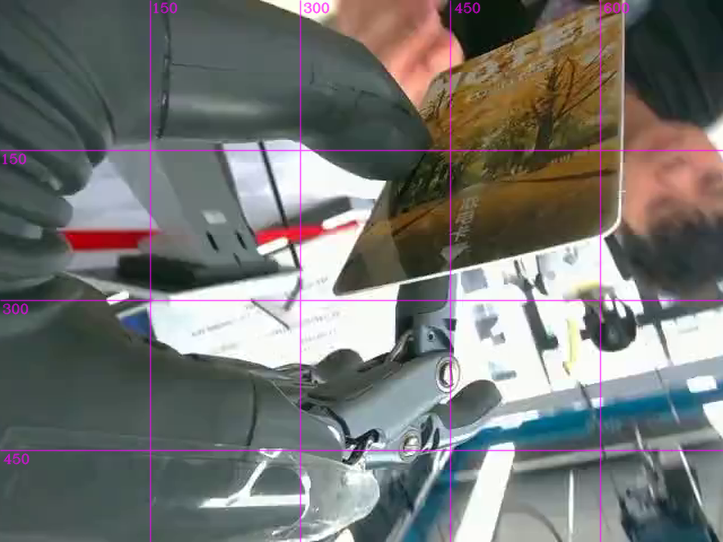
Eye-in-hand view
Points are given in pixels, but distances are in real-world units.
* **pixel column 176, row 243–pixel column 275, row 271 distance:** 26 cm
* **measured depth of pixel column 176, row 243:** 114 cm
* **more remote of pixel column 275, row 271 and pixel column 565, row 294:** Pixel column 565, row 294
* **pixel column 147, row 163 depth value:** 115 cm
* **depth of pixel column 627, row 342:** 172 cm
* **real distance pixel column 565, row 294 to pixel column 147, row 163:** 140 cm
